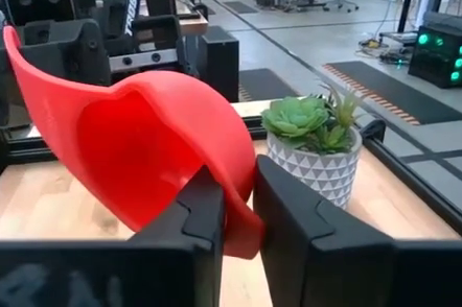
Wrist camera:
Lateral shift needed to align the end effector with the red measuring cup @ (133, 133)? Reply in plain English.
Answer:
The side offset from the fingertips to the red measuring cup @ (133, 133) works out to 3.8 cm left.
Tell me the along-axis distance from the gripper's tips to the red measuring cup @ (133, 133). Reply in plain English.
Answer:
Along the tool axis, the red measuring cup @ (133, 133) sits beyond the tool tip by 1.5 cm.
